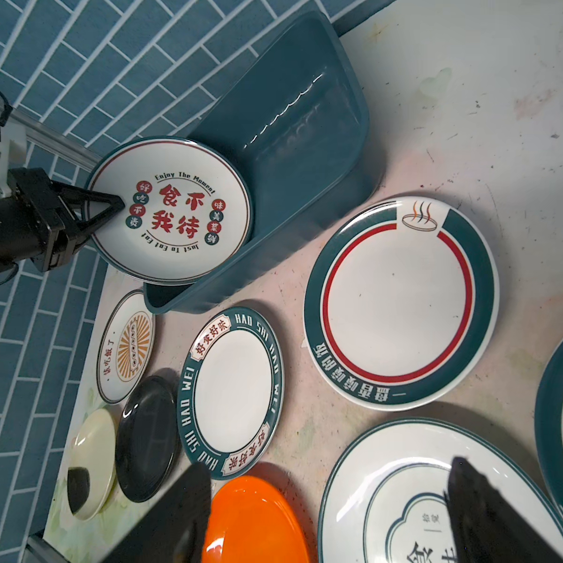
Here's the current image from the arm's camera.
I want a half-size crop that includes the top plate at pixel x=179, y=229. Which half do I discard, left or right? right
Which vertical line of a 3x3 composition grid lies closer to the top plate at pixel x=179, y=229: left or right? left
